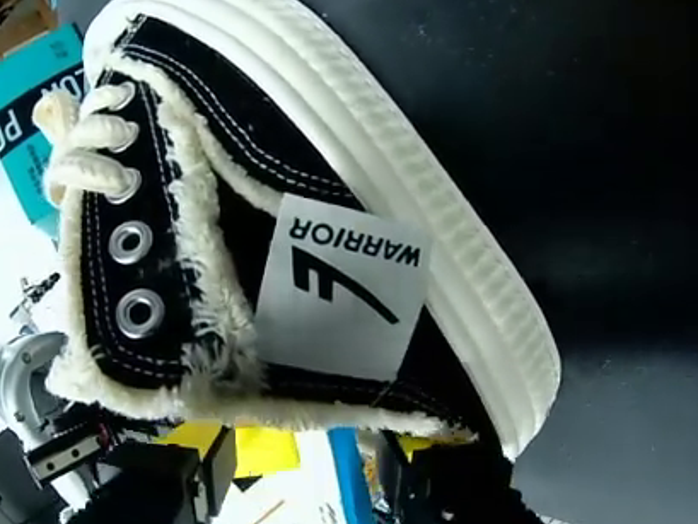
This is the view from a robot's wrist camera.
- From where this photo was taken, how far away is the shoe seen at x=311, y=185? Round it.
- Approximately 4 in.
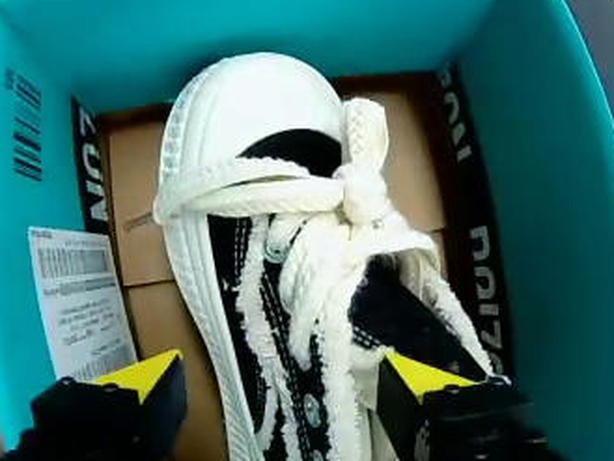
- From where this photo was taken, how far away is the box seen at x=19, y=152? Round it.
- Approximately 5 in.
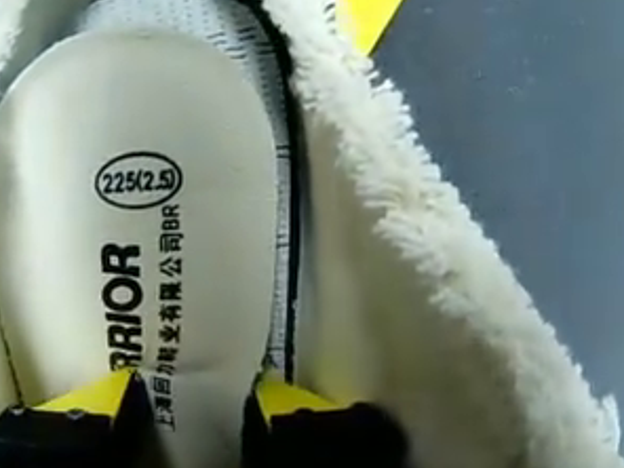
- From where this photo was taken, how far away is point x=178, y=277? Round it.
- Approximately 3 in.
